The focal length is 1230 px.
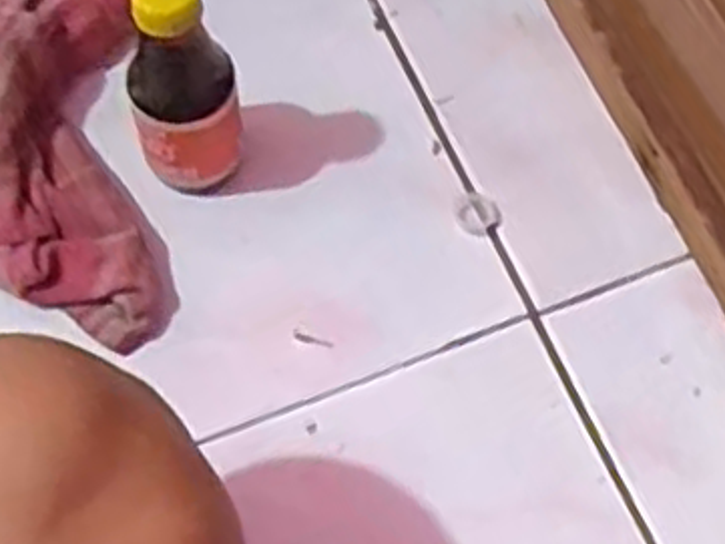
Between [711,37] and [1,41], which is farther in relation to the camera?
[1,41]

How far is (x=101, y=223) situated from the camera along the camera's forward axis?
25.09 inches

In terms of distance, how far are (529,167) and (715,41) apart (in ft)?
0.380

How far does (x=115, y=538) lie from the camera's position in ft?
1.216

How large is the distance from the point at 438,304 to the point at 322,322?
0.198ft

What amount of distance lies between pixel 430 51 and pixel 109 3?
182 millimetres

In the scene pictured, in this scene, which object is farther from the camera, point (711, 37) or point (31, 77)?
point (31, 77)

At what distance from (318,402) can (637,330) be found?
16.7cm

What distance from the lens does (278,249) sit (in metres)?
0.654

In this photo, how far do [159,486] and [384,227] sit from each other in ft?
0.924

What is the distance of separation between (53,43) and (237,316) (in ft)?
0.590

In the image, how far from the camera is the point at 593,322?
2.073ft

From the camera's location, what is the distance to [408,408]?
59.3cm

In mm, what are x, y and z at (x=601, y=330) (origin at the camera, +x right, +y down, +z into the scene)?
(123, 30, 629)

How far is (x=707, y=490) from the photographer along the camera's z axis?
59.5cm

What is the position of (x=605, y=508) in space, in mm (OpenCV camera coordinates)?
(111, 108, 561)

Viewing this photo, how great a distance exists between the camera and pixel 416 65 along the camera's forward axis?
0.702 metres

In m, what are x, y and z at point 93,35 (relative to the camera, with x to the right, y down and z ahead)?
(-0.146, -0.128, 0.662)

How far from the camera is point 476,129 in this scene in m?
0.669

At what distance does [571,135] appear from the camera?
0.645 metres
